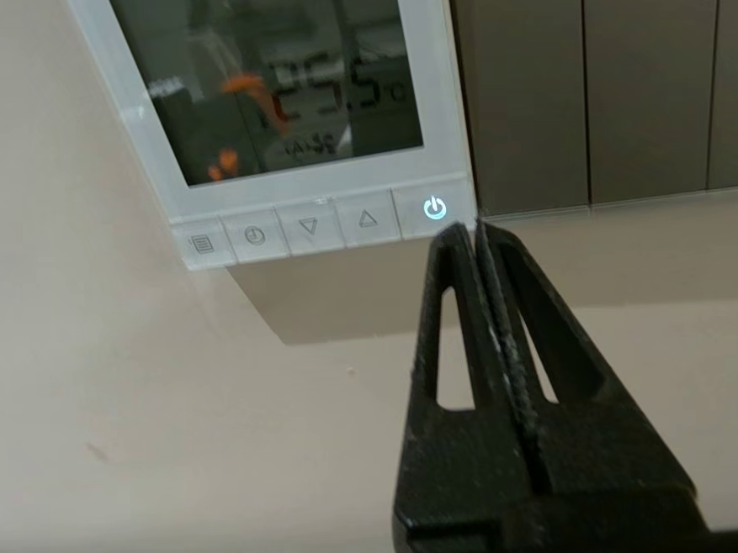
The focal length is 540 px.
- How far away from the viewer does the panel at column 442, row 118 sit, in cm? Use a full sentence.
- In camera coordinates, the panel at column 442, row 118 has a depth of 12.4 centimetres.
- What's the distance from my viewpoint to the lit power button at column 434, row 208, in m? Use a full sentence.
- The lit power button at column 434, row 208 has a depth from the camera of 0.135 metres.
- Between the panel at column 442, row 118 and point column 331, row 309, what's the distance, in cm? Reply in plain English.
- Straight-line distance, the panel at column 442, row 118 to point column 331, row 309: 7.6 centimetres.
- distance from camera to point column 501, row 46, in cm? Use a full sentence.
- The depth of point column 501, row 46 is 11.7 centimetres.
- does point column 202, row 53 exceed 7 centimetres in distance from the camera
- yes
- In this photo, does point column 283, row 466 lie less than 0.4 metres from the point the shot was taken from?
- yes
